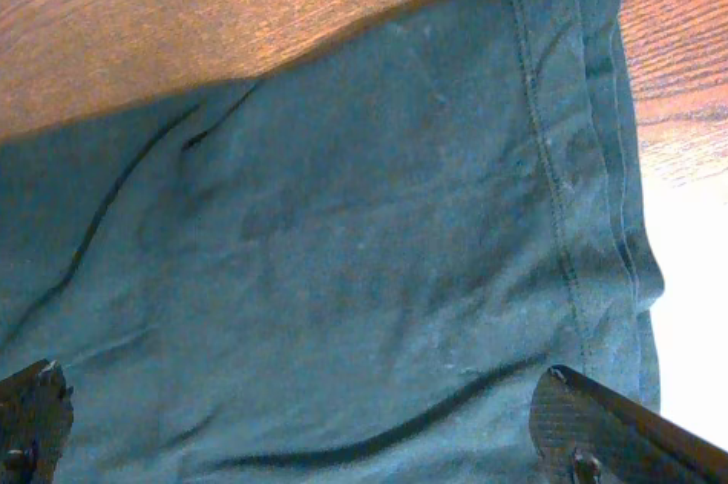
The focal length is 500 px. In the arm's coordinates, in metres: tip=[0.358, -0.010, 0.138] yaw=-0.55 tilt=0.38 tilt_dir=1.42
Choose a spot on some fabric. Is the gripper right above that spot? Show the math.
Fabric: at (307, 253)
Going straight down, the gripper lands at: (348, 255)
Error right in the image ≈ -0.020 m
Error up in the image ≈ 0.000 m
Image right, in the arm's axes = (cos(yaw), sin(yaw)) = (cos(-0.55), sin(-0.55)) = (0.853, -0.523)
Image up, in the arm's axes = (-sin(yaw), cos(yaw)) = (0.523, 0.853)
Move = error right × image right + error up × image up = -0.020 × (0.853, -0.523) + 0.000 × (0.523, 0.853) = (-0.017, 0.010) m
Target = tip + move = (0.358, -0.010) + (-0.017, 0.010) = (0.341, 0.000) m
Length of the move = √((-0.017)² + 0.010²) = 0.01972 m
Lined up (within 0.02 m)? 0.01972 < 0.02, so yes
